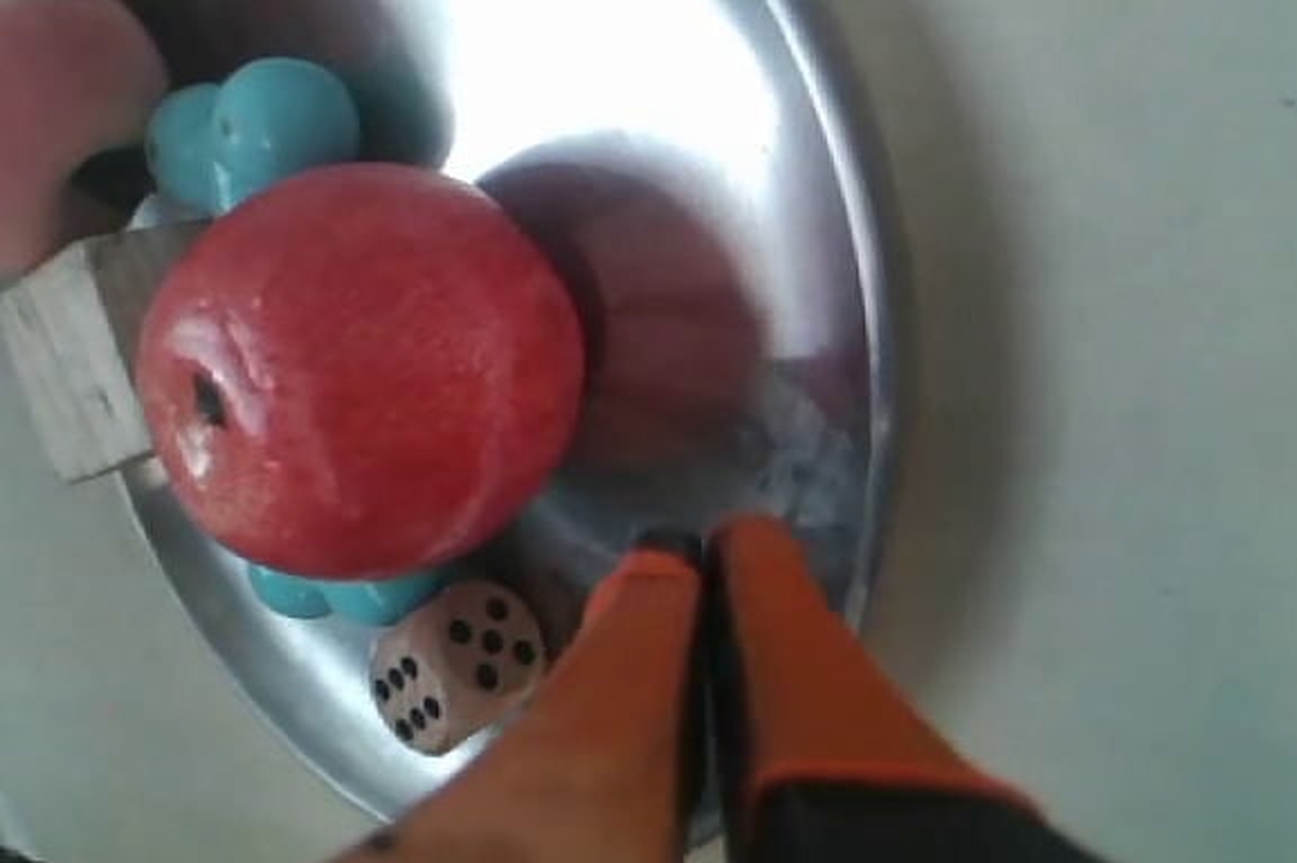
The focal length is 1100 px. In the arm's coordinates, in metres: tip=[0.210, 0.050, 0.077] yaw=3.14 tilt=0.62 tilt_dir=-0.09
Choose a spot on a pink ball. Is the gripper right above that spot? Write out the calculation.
Pink ball: pixel (82, 73)
Where the gripper would land: (1007, 378)
Gap right in the picture ~ -0.203 m
Gap up in the picture ~ 0.040 m
Picture right, in the arm's axes = (cos(yaw), sin(yaw)) = (cos(3.14), sin(3.14)) = (-1.000, 0.002)
Picture up, in the arm's axes = (-sin(yaw), cos(yaw)) = (-0.002, -1.000)
Move = gap right * picture right + gap up * picture up = -0.203 * (-1.000, 0.002) + 0.040 * (-0.002, -1.000) = (0.203, -0.040) m
Goal = tip + move = (0.210, 0.050) + (0.203, -0.040) = (0.413, 0.010) m
Distance to move = sqrt(0.203**2 + (-0.040)**2) = 0.207 m
Lined up (within 0.02 m)? 0.207 >= 0.02, so no
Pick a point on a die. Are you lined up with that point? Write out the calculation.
Die: pixel (461, 661)
Where the gripper would land: (1007, 378)
Gap right in the picture ~ -0.105 m
Gap up in the picture ~ -0.082 m
Picture right, in the arm's axes = (cos(yaw), sin(yaw)) = (cos(3.14), sin(3.14)) = (-1.000, 0.002)
Picture up, in the arm's axes = (-sin(yaw), cos(yaw)) = (-0.002, -1.000)
Move = gap right * picture right + gap up * picture up = -0.105 * (-1.000, 0.002) + (-0.082) * (-0.002, -1.000) = (0.105, 0.082) m
Goal = tip + move = (0.210, 0.050) + (0.105, 0.082) = (0.315, 0.132) m
Distance to move = sqrt(0.105**2 + 0.082**2) = 0.133 m
Lined up (within 0.02 m)? 0.133 >= 0.02, so no
